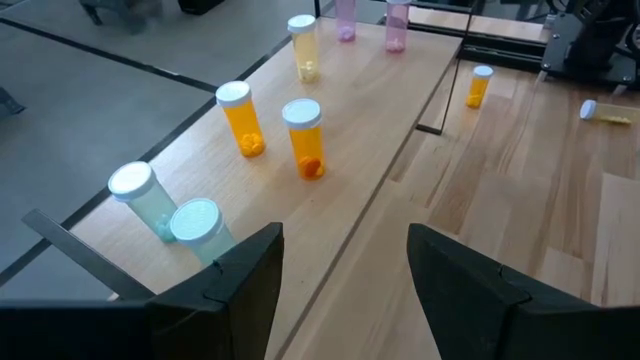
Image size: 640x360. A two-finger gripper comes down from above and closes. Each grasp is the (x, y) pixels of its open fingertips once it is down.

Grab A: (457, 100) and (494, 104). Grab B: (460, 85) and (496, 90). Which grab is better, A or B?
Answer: B

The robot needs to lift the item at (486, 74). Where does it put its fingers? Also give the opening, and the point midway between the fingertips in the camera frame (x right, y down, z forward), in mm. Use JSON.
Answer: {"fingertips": [[462, 86], [493, 91]], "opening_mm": 45, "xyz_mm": [239, -144, 494]}

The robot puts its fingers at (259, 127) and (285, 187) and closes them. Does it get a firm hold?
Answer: No

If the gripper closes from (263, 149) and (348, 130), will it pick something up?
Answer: Yes

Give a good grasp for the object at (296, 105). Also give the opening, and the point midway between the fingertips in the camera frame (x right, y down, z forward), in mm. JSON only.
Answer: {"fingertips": [[276, 147], [338, 136]], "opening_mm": 47, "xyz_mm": [-11, -30, 242]}

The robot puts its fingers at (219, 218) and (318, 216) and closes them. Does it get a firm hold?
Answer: No

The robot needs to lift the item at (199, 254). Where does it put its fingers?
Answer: [[179, 273], [249, 222]]

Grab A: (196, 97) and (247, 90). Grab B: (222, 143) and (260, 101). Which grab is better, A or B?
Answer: B

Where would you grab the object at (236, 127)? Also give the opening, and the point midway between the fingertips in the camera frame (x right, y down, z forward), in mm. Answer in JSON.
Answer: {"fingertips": [[215, 131], [271, 112]], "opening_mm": 48, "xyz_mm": [-64, -50, 266]}

